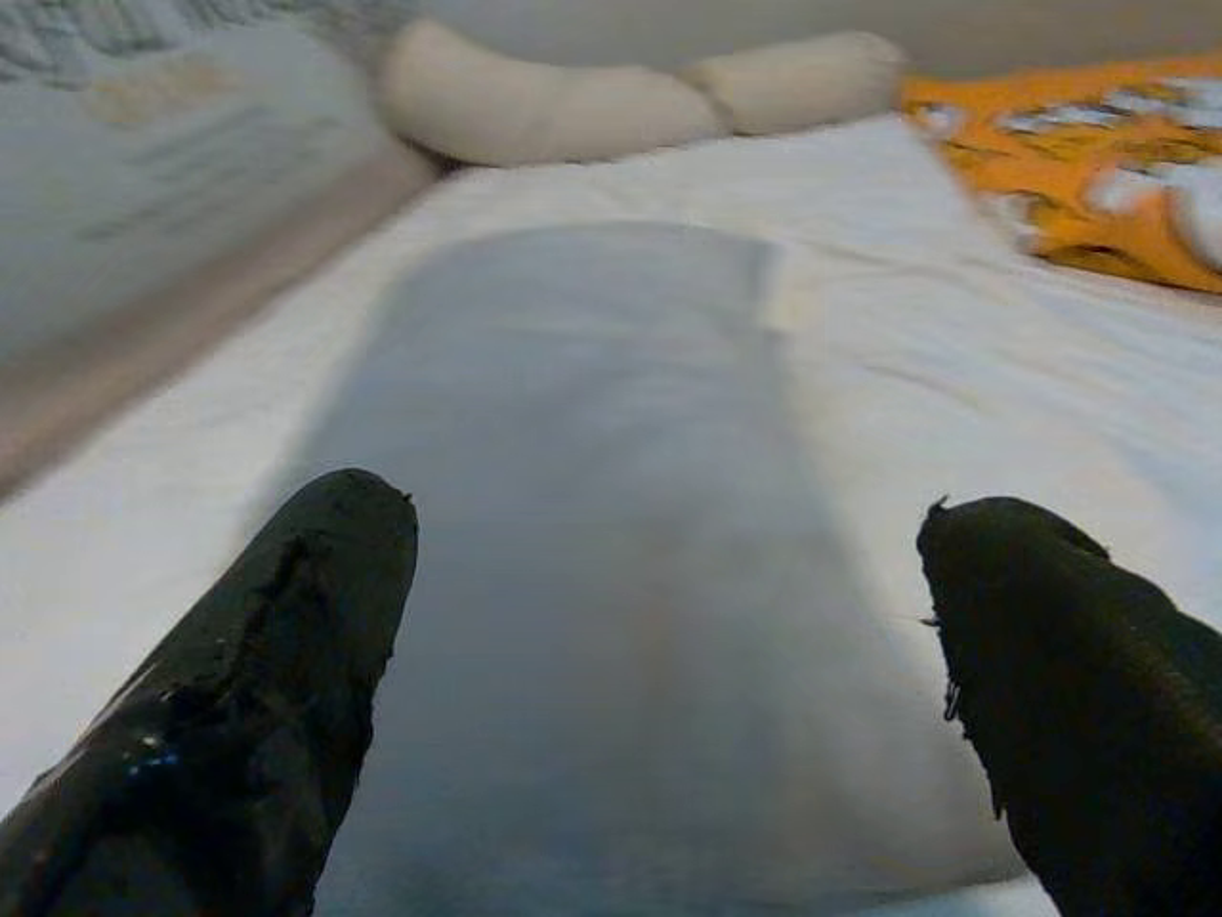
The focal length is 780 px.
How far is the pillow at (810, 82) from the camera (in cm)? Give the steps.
Physical span ≈ 25.7 cm
Edge pixels: (714, 101), (904, 65)
Apparent span = sqrt((904 - 714)^2 + (101 - 65)^2) = 193 px
Distance from the camera = focal length * physical span / apparent span = 780 * 25.7 / 193 = 103.9 cm
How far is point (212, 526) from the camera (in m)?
0.48
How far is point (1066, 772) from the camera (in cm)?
7.2
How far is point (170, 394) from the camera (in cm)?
66.0
